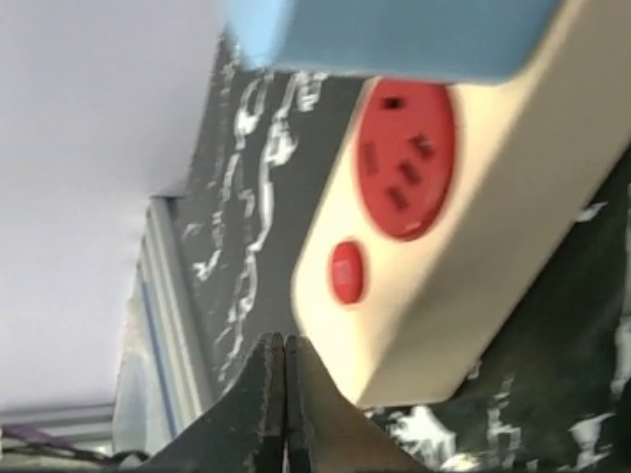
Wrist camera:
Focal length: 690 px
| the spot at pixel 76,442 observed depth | 67.0 cm |
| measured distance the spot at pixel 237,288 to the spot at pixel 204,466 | 25.3 cm |
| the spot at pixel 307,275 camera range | 18.4 cm |
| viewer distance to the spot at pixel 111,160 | 48.8 cm |
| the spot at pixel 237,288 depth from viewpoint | 33.0 cm |
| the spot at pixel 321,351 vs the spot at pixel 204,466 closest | the spot at pixel 204,466 |
